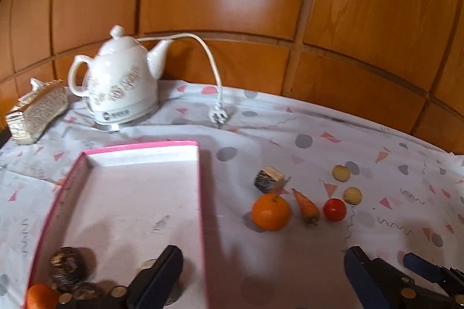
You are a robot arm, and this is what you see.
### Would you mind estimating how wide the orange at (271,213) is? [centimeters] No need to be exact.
4 centimeters

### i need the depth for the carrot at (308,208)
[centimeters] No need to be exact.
25 centimeters

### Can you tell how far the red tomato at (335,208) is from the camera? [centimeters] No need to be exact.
25 centimeters

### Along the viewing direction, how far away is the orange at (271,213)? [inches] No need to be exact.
8 inches

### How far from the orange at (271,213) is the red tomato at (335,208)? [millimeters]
88 millimeters

